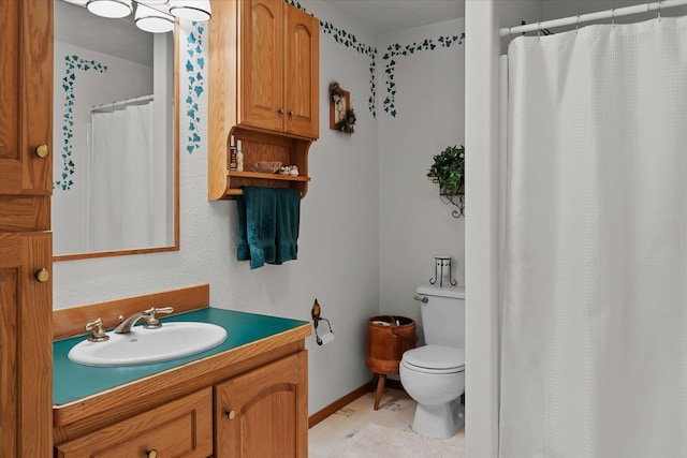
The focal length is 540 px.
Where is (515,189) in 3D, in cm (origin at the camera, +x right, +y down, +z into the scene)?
(66, -15, 205)

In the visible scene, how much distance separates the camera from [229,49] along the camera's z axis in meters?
2.25

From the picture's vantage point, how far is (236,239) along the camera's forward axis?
8.25 feet

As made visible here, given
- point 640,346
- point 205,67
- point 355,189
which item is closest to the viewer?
point 640,346

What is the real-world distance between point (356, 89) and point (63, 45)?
6.55ft

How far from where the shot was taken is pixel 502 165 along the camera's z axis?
211 cm

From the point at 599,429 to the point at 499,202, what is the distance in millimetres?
894

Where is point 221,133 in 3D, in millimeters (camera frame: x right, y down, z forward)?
(-516, -405, 2285)

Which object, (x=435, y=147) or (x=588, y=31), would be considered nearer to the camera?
(x=588, y=31)

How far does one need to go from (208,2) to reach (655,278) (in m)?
1.93

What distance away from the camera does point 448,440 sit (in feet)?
9.69

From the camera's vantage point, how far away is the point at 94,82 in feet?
6.34

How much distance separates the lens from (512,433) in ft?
6.86

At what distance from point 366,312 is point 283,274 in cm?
99

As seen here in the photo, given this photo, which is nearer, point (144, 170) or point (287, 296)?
point (144, 170)

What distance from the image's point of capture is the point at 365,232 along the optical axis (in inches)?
144

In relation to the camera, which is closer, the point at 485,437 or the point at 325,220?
the point at 485,437

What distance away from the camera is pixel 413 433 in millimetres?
3029

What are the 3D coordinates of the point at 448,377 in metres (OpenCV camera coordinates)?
(0.56, 0.79, 2.88)

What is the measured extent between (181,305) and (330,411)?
1.47 m

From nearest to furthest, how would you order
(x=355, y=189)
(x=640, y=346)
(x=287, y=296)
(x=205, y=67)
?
(x=640, y=346) < (x=205, y=67) < (x=287, y=296) < (x=355, y=189)

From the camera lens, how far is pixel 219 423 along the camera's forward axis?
1.61 m

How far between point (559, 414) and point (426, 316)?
1400 mm
